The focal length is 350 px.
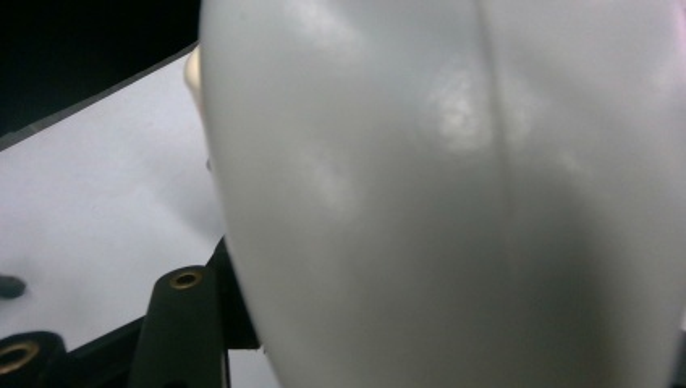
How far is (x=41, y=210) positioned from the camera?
36.2 cm

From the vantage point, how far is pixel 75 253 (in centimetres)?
33.6

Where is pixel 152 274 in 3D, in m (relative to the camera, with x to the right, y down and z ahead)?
(-0.176, 0.075, 0.326)

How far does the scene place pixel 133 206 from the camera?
36.7cm

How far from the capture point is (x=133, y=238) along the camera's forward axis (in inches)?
13.61

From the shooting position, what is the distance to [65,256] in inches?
13.12

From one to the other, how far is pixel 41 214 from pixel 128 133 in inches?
4.98

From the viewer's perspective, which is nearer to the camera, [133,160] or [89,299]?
[89,299]

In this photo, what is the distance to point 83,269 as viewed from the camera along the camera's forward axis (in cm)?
32.6

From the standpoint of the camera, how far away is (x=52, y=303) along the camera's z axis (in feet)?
1.01

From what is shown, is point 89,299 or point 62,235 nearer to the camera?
point 89,299

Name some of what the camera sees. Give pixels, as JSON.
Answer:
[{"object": "white bottle", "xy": [453, 194]}]

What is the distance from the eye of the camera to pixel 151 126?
1.424ft

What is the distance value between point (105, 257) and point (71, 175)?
124mm

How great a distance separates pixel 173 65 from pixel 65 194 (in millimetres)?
234

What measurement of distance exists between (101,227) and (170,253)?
8.3 centimetres

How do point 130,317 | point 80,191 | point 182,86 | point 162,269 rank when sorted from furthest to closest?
1. point 182,86
2. point 80,191
3. point 162,269
4. point 130,317

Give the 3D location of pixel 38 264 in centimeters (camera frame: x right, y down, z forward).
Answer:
(-28.6, 6.7, 32.8)
